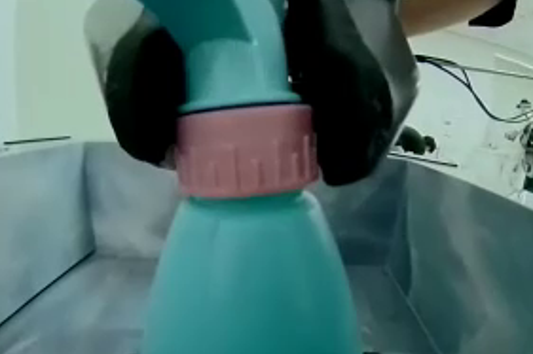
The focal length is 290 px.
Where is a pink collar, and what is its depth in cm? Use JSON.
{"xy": [245, 152], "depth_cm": 5.6}
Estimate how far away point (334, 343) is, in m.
0.061
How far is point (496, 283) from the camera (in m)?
0.138
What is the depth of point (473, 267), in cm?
16.1
